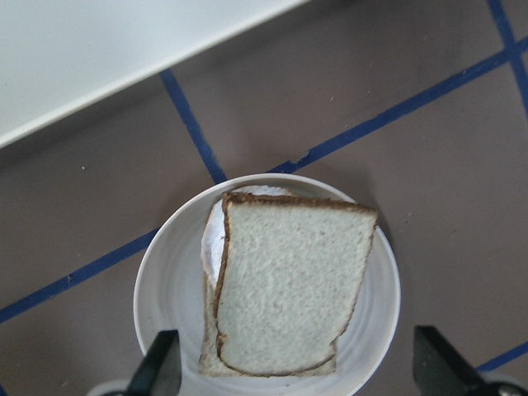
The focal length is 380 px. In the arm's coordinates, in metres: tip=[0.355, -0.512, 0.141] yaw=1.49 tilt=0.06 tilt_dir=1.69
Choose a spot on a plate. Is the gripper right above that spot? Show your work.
Plate: pixel (167, 292)
Where the gripper would land: (274, 269)
Offset right in the image ≈ -0.080 m
Offset up in the image ≈ -0.027 m
Image right, in the arm's axes = (cos(yaw), sin(yaw)) = (cos(1.49), sin(1.49)) = (0.081, 0.997)
Image up, in the arm's axes = (-sin(yaw), cos(yaw)) = (-0.997, 0.081)
Move = offset right × image right + offset up × image up = -0.080 × (0.081, 0.997) + (-0.027) × (-0.997, 0.081) = (0.020, -0.082) m
Target = tip + move = (0.355, -0.512) + (0.020, -0.082) = (0.375, -0.594) m
Length of the move = √(0.020² + (-0.082)²) = 0.084 m
Lined up (within 0.02 m)? 0.084 ≥ 0.02, so no
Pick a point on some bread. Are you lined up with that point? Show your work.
Bread: pixel (295, 252)
Where the gripper would land: (274, 269)
Offset right in the image ≈ 0.014 m
Offset up in the image ≈ 0.011 m
Image right, in the arm's axes = (cos(yaw), sin(yaw)) = (cos(1.49), sin(1.49)) = (0.081, 0.997)
Image up, in the arm's axes = (-sin(yaw), cos(yaw)) = (-0.997, 0.081)
Move = offset right × image right + offset up × image up = 0.014 × (0.081, 0.997) + 0.011 × (-0.997, 0.081) = (-0.010, 0.015) m
Target = tip + move = (0.355, -0.512) + (-0.010, 0.015) = (0.345, -0.497) m
Length of the move = √((-0.010)² + 0.015²) = 0.018 m
Lined up (within 0.02 m)? 0.018 < 0.02, so yes
